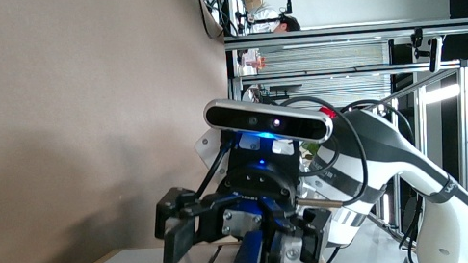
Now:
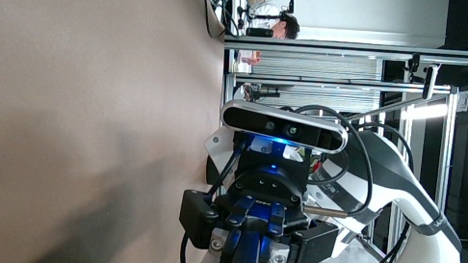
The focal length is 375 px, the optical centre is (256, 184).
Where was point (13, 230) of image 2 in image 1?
[22, 200]
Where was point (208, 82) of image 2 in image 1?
[213, 85]
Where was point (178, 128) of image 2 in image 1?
[186, 124]
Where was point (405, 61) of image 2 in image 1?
[409, 37]
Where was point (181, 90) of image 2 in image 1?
[185, 86]
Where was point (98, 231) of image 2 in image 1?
[112, 214]
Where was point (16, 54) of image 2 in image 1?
[9, 30]
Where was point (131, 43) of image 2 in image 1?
[126, 34]
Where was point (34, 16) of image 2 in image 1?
out of view
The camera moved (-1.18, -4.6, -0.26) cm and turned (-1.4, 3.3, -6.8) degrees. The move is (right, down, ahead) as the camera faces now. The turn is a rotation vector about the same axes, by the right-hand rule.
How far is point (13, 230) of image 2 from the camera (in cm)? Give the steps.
Match in image 1: (22, 200)
Lens distortion: small
Corrected for the turn = (22, 200) rotated by (1.4, -3.3, 6.8) degrees = (-9, 161)
Disparity in y = 161 - 230 = -69 px
Pixels from centre = 161 - 184 = -23 px
Depth = (focal length · move down - pixels from centre · move ahead) / disparity = (375 · (-4.6) - (-23) · (-0.26)) / (-69) = (-1725 - 5.98) / (-69) = -1730.98 / (-69) = 25.1 cm
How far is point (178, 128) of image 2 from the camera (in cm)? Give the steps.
Match in image 1: (186, 124)
Lens distortion: small
Corrected for the turn = (186, 124) rotated by (1.4, -3.3, 6.8) degrees = (171, 104)
Disparity in y = 104 - 128 = -24 px
Pixels from centre = 104 - 184 = -80 px
Depth = (focal length · move down - pixels from centre · move ahead) / disparity = (375 · (-4.6) - (-80) · (-0.26)) / (-24) = (-1725 - 20.8) / (-24) = -1745.8 / (-24) = 72.7 cm
